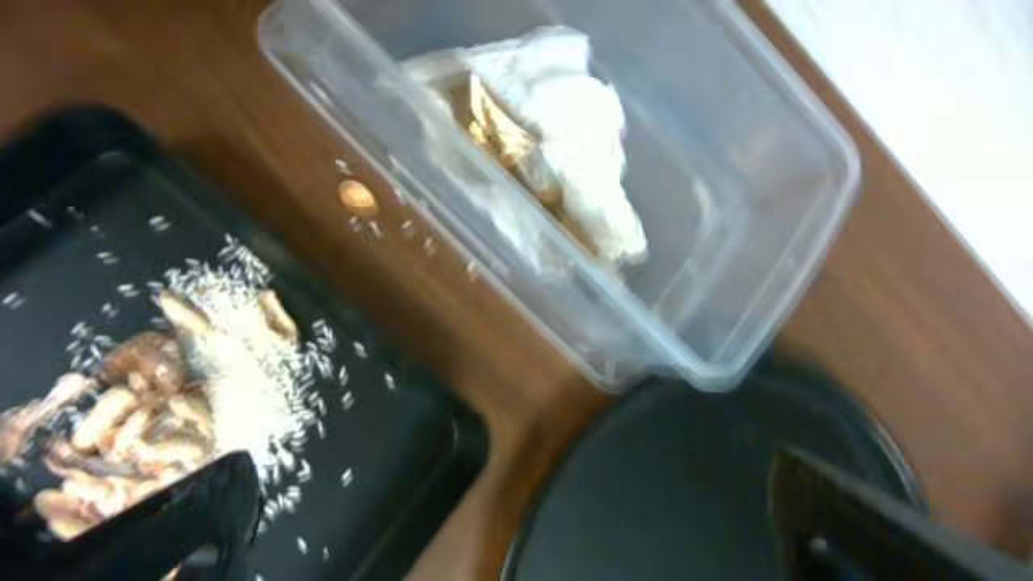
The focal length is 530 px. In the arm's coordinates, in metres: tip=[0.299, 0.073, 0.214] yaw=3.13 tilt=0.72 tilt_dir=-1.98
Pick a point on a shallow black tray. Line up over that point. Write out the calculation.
Shallow black tray: at (91, 183)
Spot straight below the gripper: (392, 420)
Gap right in the image ≈ -0.163 m
Gap up in the image ≈ 0.122 m
Image right, in the arm's axes = (cos(yaw), sin(yaw)) = (cos(3.13), sin(3.13)) = (-1.000, 0.012)
Image up, in the arm's axes = (-sin(yaw), cos(yaw)) = (-0.012, -1.000)
Move = gap right × image right + gap up × image up = -0.163 × (-1.000, 0.012) + 0.122 × (-0.012, -1.000) = (0.162, -0.124) m
Target = tip + move = (0.299, 0.073) + (0.162, -0.124) = (0.461, -0.051) m
Distance to move = √(0.162² + (-0.124)²) = 0.204 m
Lined up before the move (within 0.02 m)? 0.204 ≥ 0.02, so no
